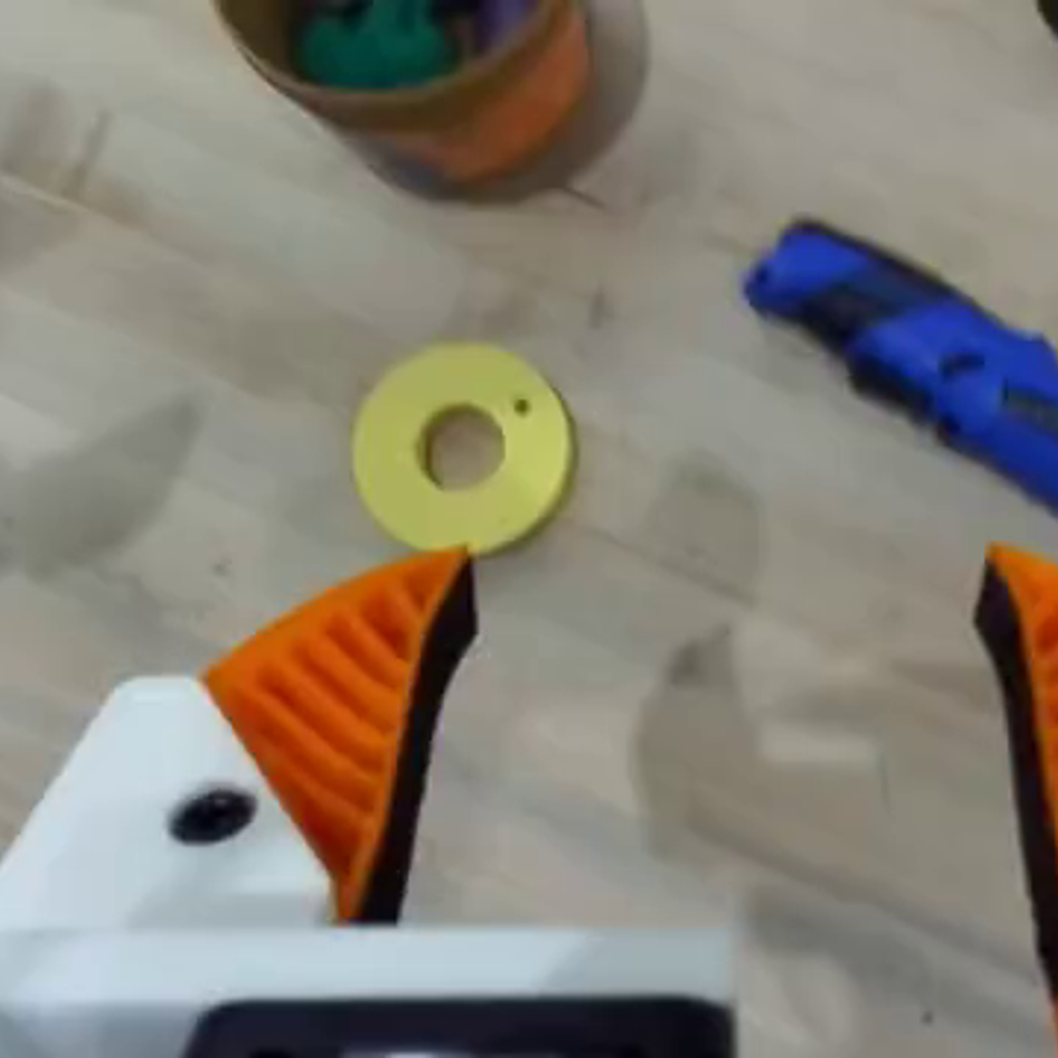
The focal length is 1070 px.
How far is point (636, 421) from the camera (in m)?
0.46
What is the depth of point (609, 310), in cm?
46.7
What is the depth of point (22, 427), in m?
0.47
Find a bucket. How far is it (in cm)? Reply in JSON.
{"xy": [459, 130], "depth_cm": 41.1}
